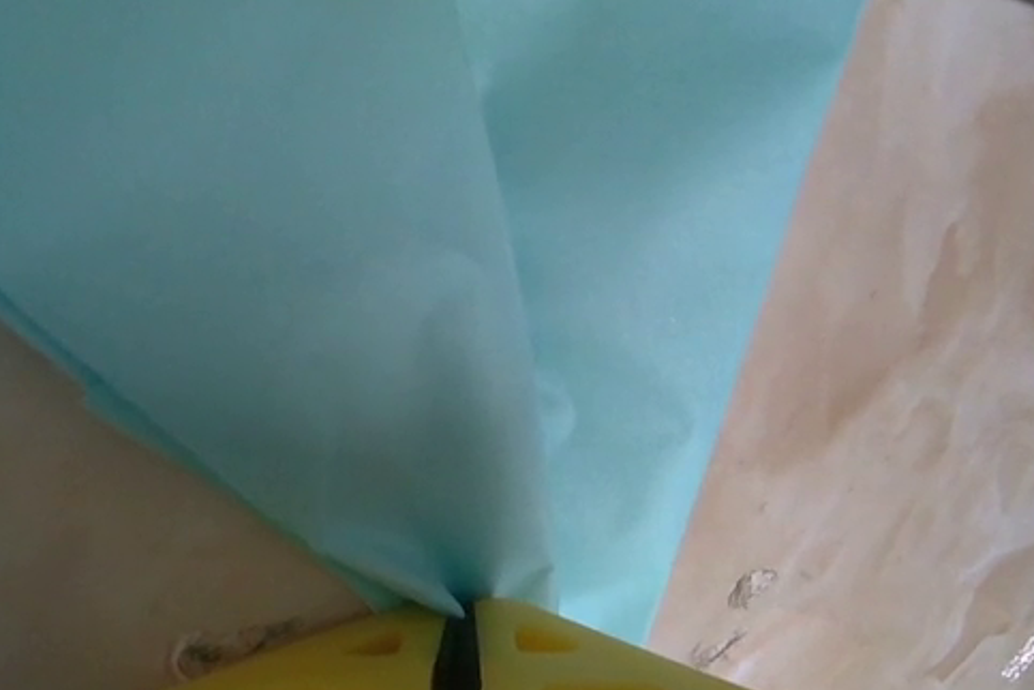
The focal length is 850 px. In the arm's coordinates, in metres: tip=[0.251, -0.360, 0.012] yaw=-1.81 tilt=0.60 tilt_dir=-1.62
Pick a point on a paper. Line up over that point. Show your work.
Paper: at (232, 93)
Spot straight below the gripper: (454, 632)
Gap right in the image: about -0.021 m
Gap up in the image: about 0.059 m
Image right, in the arm's axes = (cos(yaw), sin(yaw)) = (cos(-1.81), sin(-1.81)) = (-0.237, -0.972)
Image up, in the arm's axes = (-sin(yaw), cos(yaw)) = (0.972, -0.237)
Move = gap right * image right + gap up * image up = -0.021 * (-0.237, -0.972) + 0.059 * (0.972, -0.237) = (0.062, 0.006) m
Goal = tip + move = (0.251, -0.360) + (0.062, 0.006) = (0.313, -0.354) m
Distance to move = sqrt(0.062^2 + 0.006^2) = 0.062 m
Lined up to begin with (within 0.02 m)? 0.062 >= 0.02, so no
